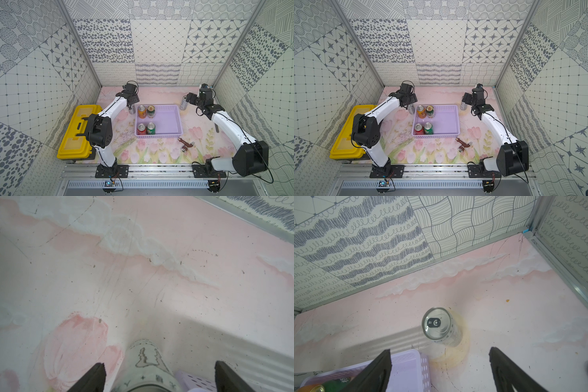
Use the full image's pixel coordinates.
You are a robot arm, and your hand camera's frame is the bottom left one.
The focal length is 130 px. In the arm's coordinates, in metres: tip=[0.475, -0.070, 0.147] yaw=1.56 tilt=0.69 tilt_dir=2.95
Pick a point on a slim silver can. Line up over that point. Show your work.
Slim silver can: at (148, 374)
Spot straight below the gripper: (159, 369)
Offset right in the image ~ -0.009 m
Offset up in the image ~ 0.001 m
Image right, in the arm's axes = (cos(yaw), sin(yaw)) = (cos(1.56), sin(1.56)) = (0.011, 1.000)
Image up, in the arm's axes = (-sin(yaw), cos(yaw)) = (-1.000, 0.011)
Move = offset right * image right + offset up * image up = -0.009 * (0.011, 1.000) + 0.001 * (-1.000, 0.011) = (-0.001, -0.009) m
New position = tip + move = (0.475, -0.070) + (-0.001, -0.009) = (0.474, -0.079) m
Length of the move = sqrt((-0.001)**2 + (-0.009)**2) = 0.009 m
Lined up to begin with (within 0.02 m)? 0.009 < 0.02, so yes
